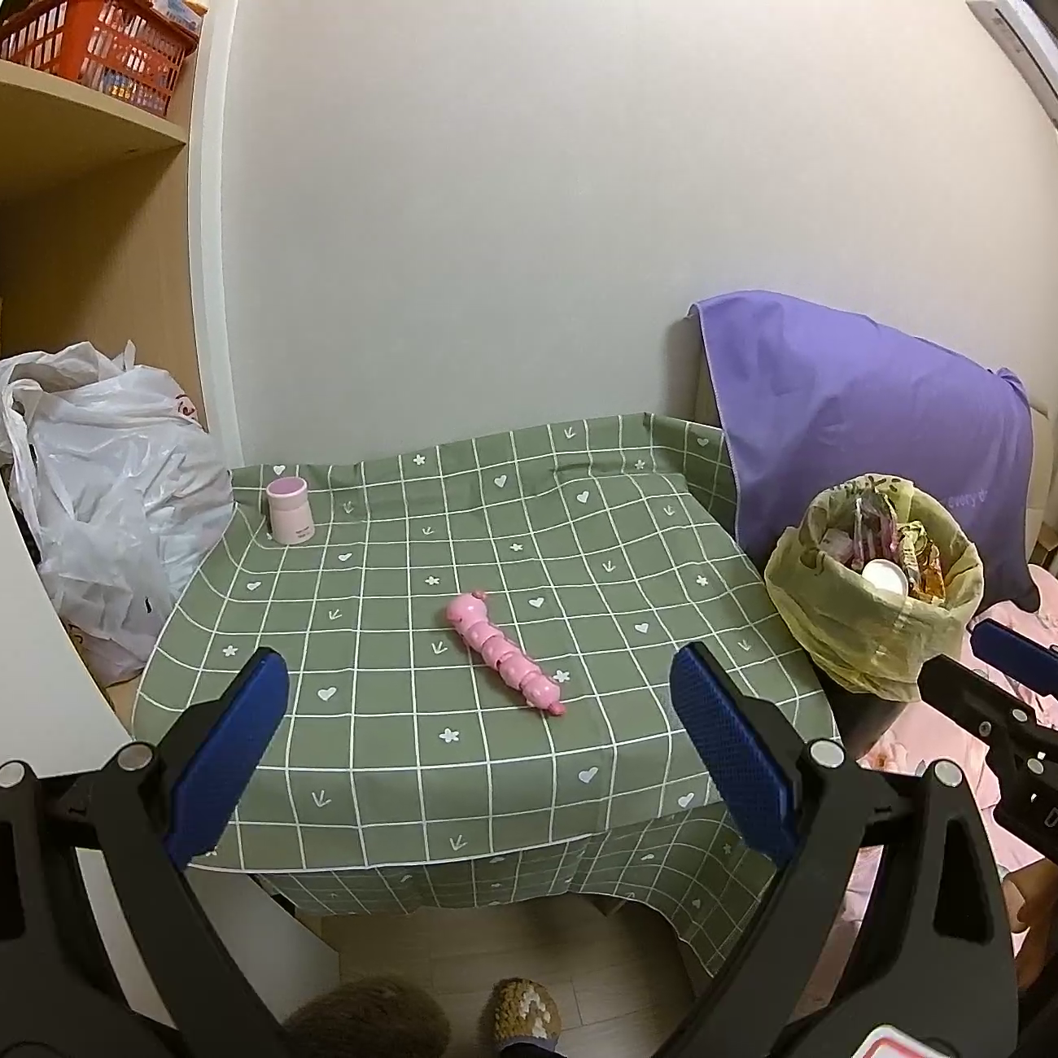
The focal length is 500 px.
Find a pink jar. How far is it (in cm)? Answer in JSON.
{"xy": [285, 494], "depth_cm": 53.7}
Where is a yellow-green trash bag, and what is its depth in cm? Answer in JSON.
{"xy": [872, 640], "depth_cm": 31.2}
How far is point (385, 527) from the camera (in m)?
0.597
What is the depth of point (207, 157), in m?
0.376
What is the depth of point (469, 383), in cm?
59.8
